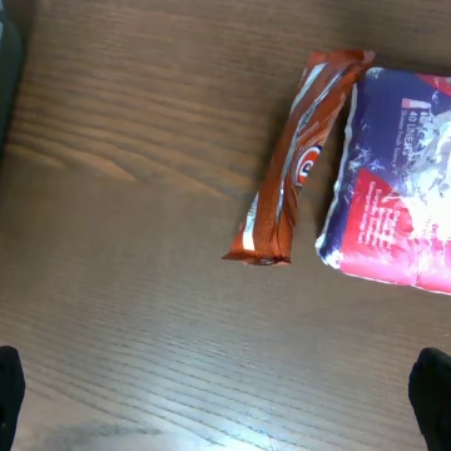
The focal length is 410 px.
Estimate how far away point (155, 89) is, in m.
0.334
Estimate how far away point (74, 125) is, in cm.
33.9
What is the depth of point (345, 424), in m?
0.293
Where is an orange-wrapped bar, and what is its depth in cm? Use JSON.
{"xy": [297, 158], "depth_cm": 29.0}
